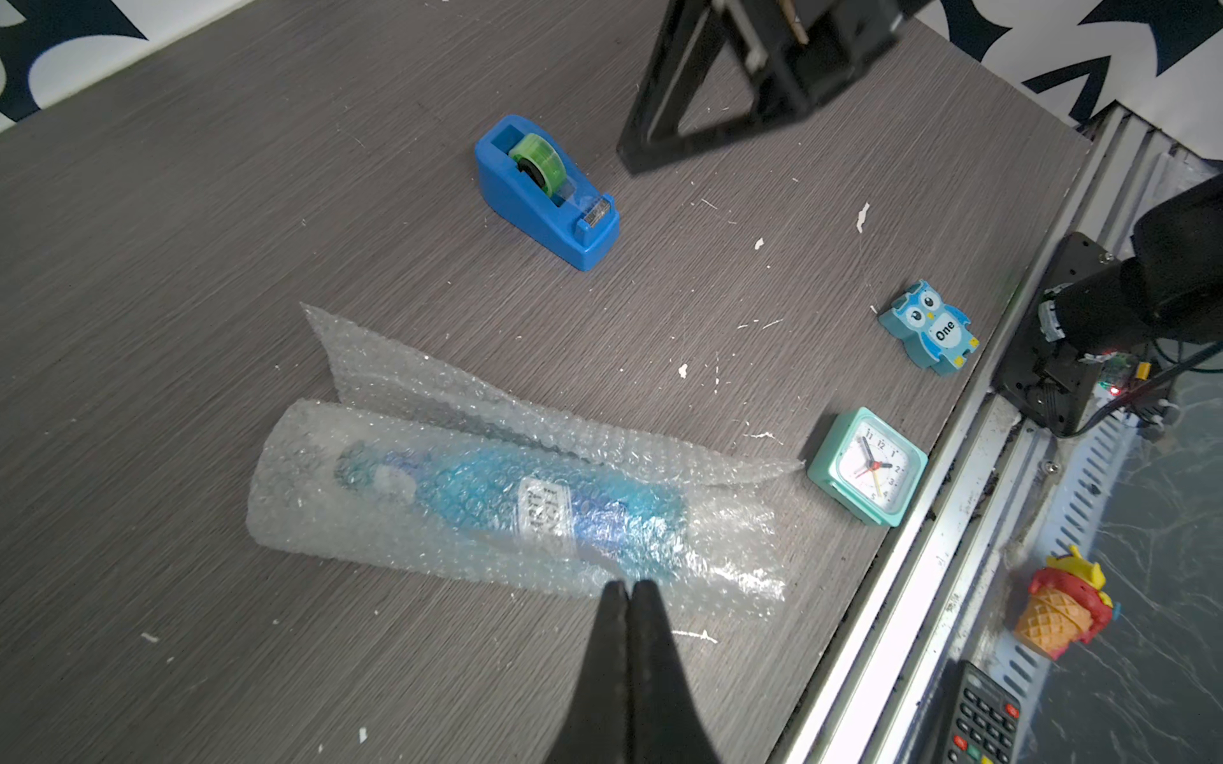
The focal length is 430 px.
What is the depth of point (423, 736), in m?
0.253
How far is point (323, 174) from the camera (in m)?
0.357
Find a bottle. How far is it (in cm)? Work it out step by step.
Position in the image: (511, 495)
Endpoints: (343, 452), (684, 538)
Apparent size = sqrt((684 - 343)**2 + (538 - 452)**2) = 352 px
True size ~ 19.5 cm
Distance from the camera = focal length * true size / apparent size = 430 * 19.5 / 352 = 23.8 cm
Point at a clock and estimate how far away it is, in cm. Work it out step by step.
Position in the image: (868, 465)
Endpoints: (842, 504), (897, 432)
Apparent size = sqrt((897 - 842)**2 + (504 - 432)**2) = 91 px
True size ~ 6.8 cm
Distance from the camera = focal length * true size / apparent size = 430 * 6.8 / 91 = 32.1 cm
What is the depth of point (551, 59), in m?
0.425
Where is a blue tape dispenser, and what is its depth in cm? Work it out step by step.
Position in the image: (537, 189)
Endpoints: (514, 225), (574, 164)
Apparent size = sqrt((574 - 514)**2 + (225 - 164)**2) = 86 px
True size ~ 6.6 cm
Distance from the camera = focal length * true size / apparent size = 430 * 6.6 / 86 = 33.0 cm
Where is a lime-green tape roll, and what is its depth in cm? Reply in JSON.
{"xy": [532, 149], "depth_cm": 31.9}
